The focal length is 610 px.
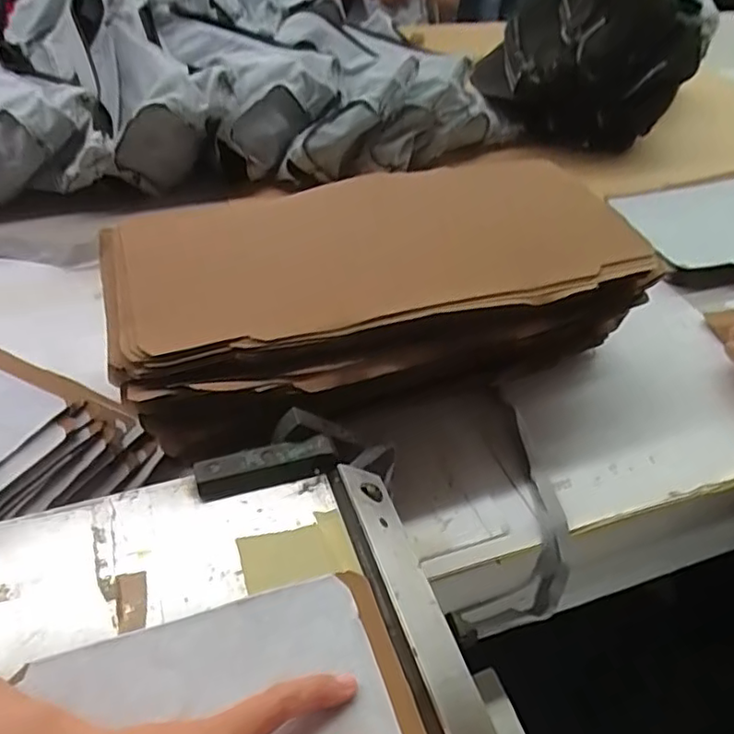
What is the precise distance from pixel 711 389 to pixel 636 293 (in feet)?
0.541

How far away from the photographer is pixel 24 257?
69.9 centimetres

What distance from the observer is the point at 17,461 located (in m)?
0.432

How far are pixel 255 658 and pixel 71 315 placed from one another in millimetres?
516

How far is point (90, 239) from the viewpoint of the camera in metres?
0.700

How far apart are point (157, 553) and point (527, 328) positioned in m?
0.319

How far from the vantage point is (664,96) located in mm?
934

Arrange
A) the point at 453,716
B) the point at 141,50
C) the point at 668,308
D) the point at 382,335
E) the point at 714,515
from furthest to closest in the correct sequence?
the point at 141,50 → the point at 668,308 → the point at 714,515 → the point at 382,335 → the point at 453,716

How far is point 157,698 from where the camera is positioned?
10.89 inches

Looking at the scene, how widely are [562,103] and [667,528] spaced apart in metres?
0.670

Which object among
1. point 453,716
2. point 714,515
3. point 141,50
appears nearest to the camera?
point 453,716

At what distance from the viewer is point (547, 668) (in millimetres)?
957

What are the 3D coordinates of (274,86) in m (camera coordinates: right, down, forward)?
(-0.122, -0.371, 0.806)

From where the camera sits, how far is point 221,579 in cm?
32.1

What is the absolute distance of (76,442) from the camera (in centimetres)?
46.8

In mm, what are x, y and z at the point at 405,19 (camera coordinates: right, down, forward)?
(87, -791, 1392)

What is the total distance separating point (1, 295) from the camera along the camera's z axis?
672 millimetres

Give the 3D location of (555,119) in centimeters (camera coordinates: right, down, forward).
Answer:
(29.2, -38.3, 94.4)

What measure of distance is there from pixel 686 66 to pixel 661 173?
0.154 meters

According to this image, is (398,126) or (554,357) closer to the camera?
(554,357)

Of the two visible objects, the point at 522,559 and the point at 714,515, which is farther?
the point at 714,515

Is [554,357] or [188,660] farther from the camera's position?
[554,357]

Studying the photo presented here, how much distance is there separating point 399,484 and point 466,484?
0.184 feet
